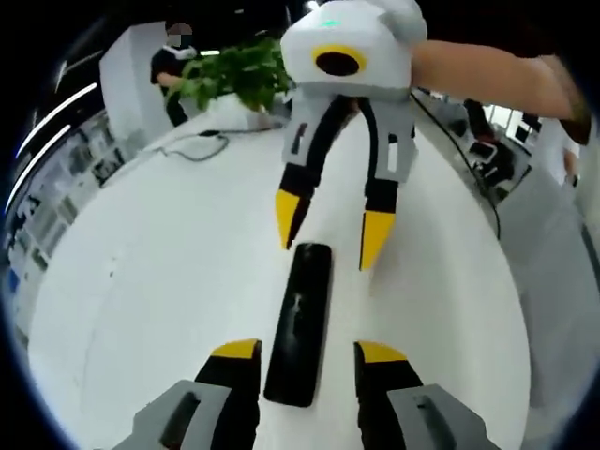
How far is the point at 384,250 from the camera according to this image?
21.7cm

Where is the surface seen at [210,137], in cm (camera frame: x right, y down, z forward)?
(-32.0, -33.6, 51.7)

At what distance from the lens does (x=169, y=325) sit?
15.6cm

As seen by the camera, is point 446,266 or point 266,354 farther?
point 446,266

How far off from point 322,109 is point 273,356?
189 millimetres

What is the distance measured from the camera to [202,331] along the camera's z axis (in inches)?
6.17

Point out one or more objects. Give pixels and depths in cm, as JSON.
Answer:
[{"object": "round white bench", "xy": [150, 282], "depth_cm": 18.8}]

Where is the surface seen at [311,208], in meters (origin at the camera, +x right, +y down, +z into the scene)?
(0.003, -0.044, 0.265)

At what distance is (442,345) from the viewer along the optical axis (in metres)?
0.14

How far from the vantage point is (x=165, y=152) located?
1.644 feet

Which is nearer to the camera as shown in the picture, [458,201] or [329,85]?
[329,85]

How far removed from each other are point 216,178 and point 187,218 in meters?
0.11

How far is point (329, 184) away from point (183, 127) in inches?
36.48

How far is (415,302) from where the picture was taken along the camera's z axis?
0.17 metres

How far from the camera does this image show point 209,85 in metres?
0.32

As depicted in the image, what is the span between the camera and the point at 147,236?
240mm

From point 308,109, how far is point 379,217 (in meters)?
0.09

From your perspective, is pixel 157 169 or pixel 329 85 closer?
pixel 329 85
